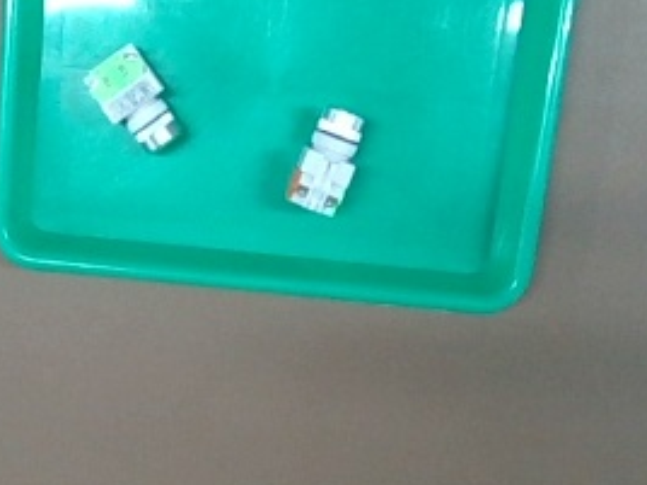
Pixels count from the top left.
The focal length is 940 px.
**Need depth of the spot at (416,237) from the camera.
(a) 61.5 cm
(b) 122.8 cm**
a

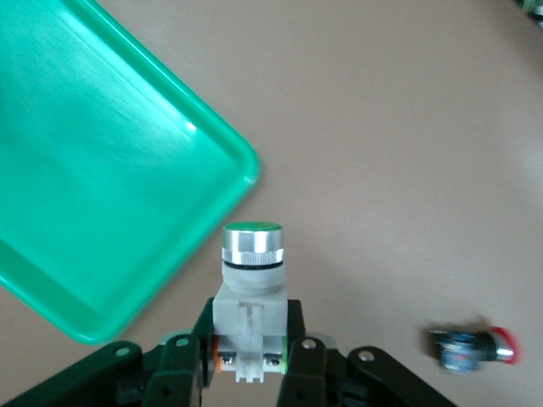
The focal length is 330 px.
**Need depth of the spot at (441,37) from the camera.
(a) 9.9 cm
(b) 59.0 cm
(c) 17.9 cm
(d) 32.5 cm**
d

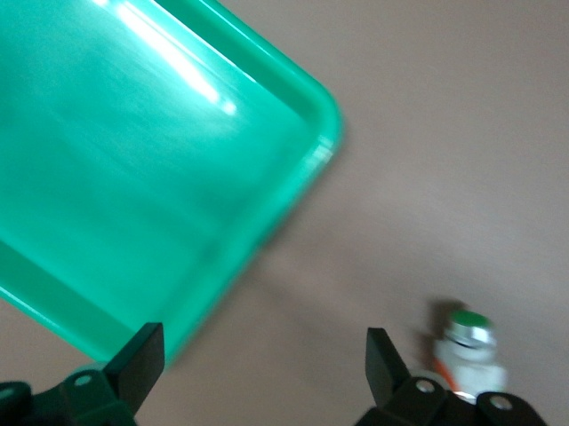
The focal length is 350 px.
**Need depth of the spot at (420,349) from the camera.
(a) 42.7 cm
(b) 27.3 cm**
b

